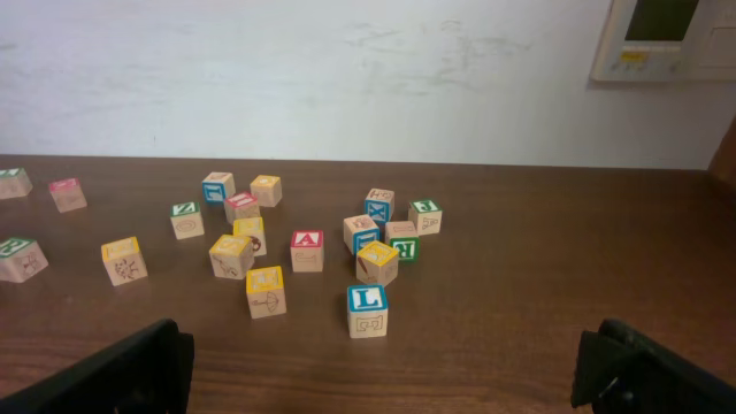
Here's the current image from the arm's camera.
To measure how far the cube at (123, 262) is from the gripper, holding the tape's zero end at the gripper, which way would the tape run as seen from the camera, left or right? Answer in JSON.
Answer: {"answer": "left"}
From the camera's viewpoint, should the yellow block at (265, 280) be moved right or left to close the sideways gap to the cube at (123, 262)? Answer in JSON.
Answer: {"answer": "left"}
